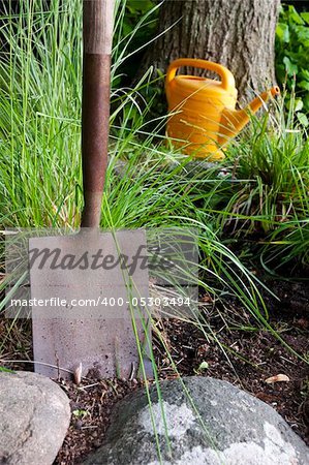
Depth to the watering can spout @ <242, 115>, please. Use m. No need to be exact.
2.69 meters
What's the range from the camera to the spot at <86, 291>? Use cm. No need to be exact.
196 centimeters
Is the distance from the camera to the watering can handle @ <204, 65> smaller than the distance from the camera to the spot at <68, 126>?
Nope
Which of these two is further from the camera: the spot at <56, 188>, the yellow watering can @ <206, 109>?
The yellow watering can @ <206, 109>
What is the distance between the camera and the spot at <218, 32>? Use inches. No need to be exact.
117 inches
